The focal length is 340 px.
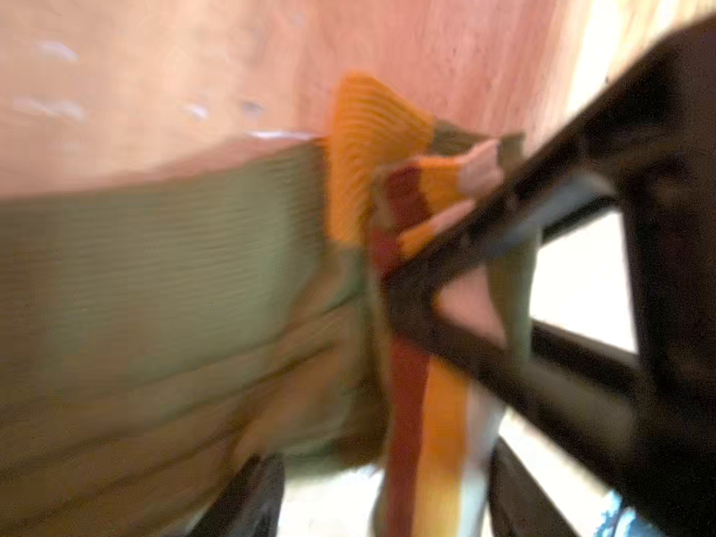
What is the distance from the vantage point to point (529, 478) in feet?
0.25

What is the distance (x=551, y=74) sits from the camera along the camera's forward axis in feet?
0.40

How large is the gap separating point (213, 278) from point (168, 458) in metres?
0.05

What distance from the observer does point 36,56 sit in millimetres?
84

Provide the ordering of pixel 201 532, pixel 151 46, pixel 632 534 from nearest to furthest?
pixel 201 532, pixel 151 46, pixel 632 534

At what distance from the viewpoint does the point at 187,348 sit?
9.7 cm

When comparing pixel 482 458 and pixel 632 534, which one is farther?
pixel 632 534

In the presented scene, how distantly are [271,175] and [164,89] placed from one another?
0.03m

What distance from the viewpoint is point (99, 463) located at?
95 millimetres

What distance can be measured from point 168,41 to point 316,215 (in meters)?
0.06

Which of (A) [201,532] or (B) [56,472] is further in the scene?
(B) [56,472]

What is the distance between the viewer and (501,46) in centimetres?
11.5

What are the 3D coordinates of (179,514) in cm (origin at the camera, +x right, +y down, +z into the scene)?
(-4.7, 6.2, 9.8)

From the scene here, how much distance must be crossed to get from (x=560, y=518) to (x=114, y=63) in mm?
138

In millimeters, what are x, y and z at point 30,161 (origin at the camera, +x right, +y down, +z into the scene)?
(-77, -24, 86)

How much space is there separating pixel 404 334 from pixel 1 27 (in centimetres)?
11.4

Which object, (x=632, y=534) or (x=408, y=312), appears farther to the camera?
(x=632, y=534)

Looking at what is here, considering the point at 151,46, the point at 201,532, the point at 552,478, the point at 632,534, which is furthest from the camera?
the point at 632,534

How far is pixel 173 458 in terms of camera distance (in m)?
0.10

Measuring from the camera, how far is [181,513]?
98 millimetres

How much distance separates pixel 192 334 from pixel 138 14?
0.08 metres

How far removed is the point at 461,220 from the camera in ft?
0.24

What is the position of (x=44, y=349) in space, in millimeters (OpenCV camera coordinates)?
(-77, 19, 91)
